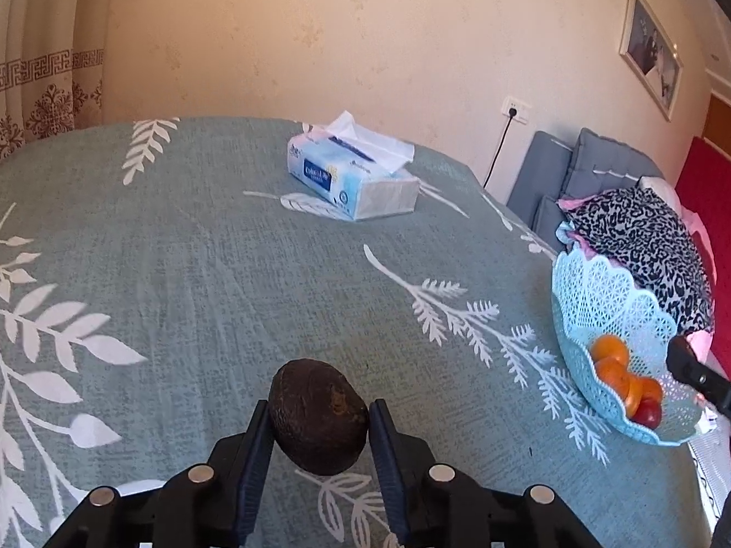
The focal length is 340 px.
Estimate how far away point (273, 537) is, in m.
0.123
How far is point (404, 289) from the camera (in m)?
0.256
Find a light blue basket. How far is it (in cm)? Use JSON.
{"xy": [595, 298], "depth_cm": 27.8}
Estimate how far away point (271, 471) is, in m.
0.145
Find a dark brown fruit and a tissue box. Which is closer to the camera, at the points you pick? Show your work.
Dark brown fruit: pixel (317, 412), depth ≈ 10.6 cm
Tissue box: pixel (326, 164), depth ≈ 30.9 cm
Depths: 10.6 < 30.9
Closer to the camera: dark brown fruit
